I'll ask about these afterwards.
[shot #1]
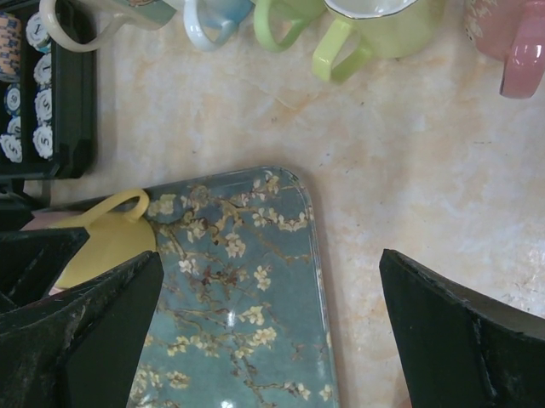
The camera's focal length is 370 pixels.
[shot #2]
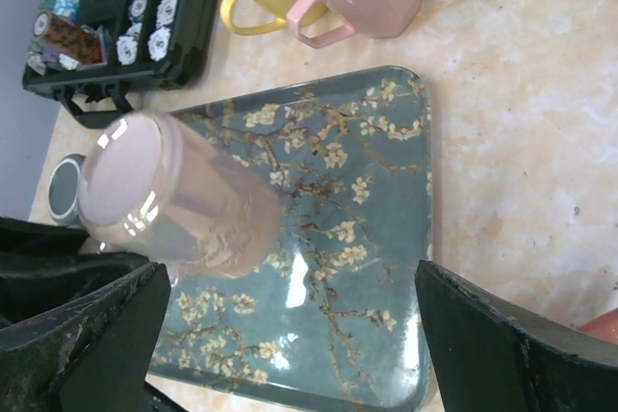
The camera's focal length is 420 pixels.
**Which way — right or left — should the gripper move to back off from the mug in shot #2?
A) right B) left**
A

